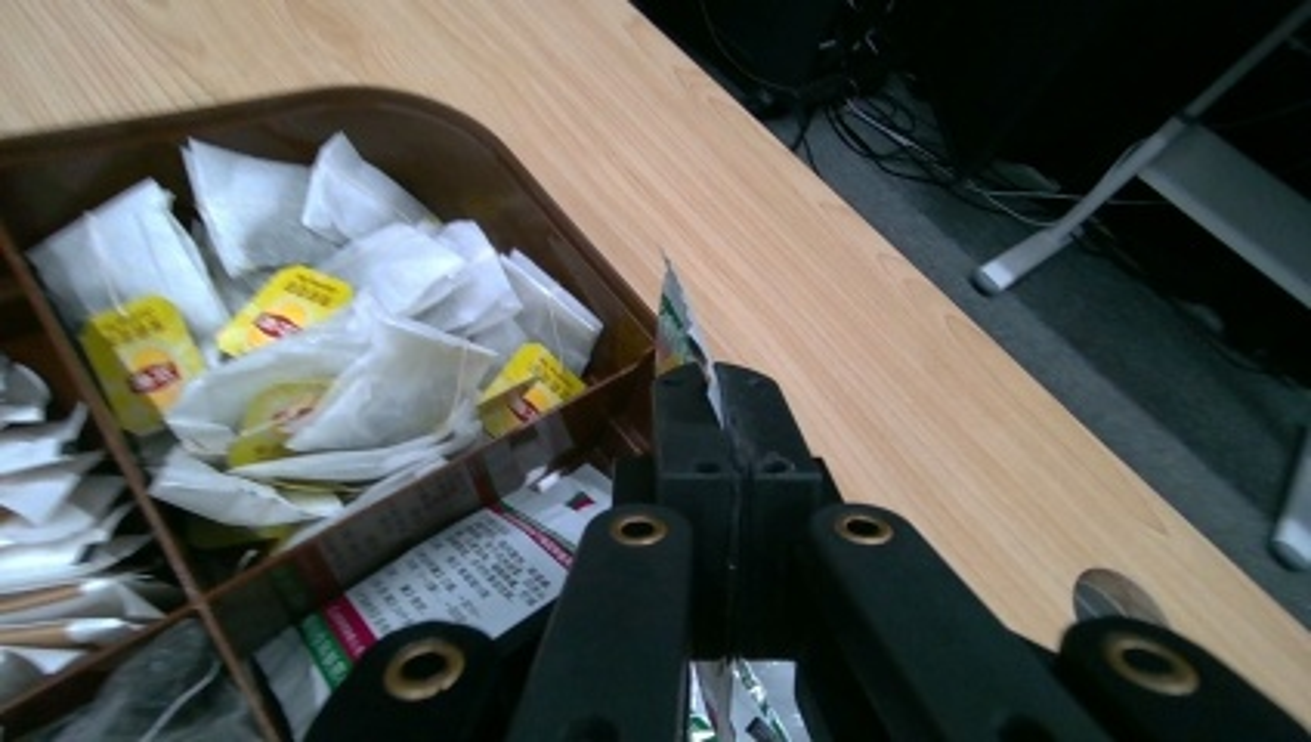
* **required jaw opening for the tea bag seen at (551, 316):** 0.018 m
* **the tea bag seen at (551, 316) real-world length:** 0.033 m
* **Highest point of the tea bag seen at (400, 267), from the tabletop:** 0.056 m
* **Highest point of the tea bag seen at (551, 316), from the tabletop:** 0.049 m
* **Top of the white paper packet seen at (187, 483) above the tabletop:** 0.056 m
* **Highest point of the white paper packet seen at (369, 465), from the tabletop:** 0.055 m
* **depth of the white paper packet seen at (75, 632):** 0.122 m
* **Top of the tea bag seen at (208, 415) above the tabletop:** 0.057 m
